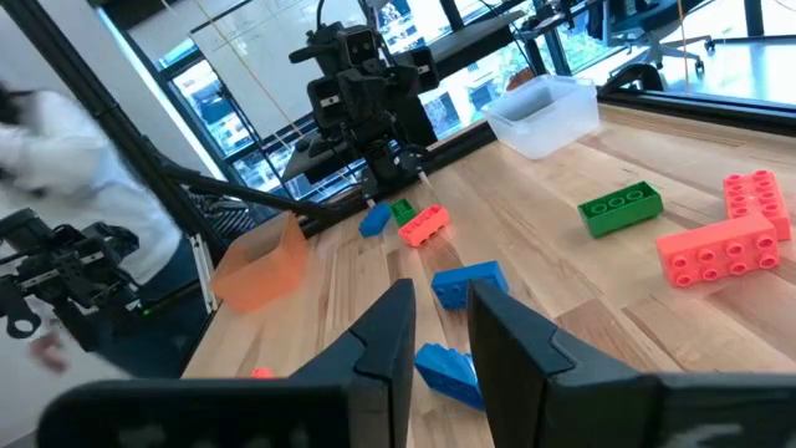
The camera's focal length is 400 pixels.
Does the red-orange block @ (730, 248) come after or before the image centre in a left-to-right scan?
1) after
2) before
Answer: 1)
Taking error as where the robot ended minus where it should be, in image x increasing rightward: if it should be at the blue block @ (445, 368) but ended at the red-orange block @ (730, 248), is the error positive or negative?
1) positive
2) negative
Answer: 1)
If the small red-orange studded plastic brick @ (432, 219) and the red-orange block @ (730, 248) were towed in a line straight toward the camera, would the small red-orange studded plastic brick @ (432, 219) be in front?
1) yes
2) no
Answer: 2)
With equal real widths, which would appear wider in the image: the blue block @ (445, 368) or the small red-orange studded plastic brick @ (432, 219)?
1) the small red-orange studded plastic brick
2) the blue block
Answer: 2)
